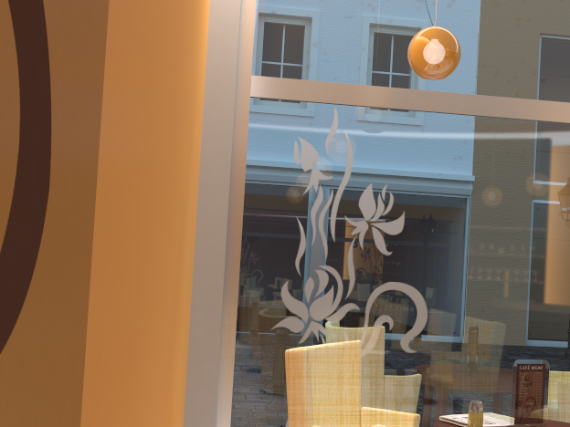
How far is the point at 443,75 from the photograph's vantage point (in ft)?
14.8

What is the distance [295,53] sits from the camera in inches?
215

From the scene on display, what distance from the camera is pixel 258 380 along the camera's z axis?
5.31 meters

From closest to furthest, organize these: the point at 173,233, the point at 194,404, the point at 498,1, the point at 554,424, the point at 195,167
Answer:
the point at 173,233
the point at 554,424
the point at 195,167
the point at 194,404
the point at 498,1

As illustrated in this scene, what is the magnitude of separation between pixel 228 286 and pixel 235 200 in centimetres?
57

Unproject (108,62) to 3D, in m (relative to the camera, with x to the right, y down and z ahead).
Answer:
(-0.28, -0.24, 1.30)

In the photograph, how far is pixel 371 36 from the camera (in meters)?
5.52

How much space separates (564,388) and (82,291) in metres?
4.94

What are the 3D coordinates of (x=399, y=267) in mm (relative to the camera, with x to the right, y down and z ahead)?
(775, 367, 5429)

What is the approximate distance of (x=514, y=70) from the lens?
18.3ft

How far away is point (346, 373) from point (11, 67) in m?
3.60

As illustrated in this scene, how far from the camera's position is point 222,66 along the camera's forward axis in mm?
5341

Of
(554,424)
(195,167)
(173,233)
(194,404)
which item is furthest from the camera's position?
(194,404)

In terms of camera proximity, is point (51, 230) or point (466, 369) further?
point (466, 369)

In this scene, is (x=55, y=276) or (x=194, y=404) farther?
(x=194, y=404)

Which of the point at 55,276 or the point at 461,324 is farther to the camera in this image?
the point at 461,324

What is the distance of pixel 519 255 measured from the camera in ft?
18.0

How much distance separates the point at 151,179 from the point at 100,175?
821mm

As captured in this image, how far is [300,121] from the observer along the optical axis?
17.9 ft

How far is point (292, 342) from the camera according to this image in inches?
210

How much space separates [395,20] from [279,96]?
97 cm

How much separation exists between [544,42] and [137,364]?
176 inches

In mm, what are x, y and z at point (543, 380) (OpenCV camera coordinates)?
(1199, 775, 3682)
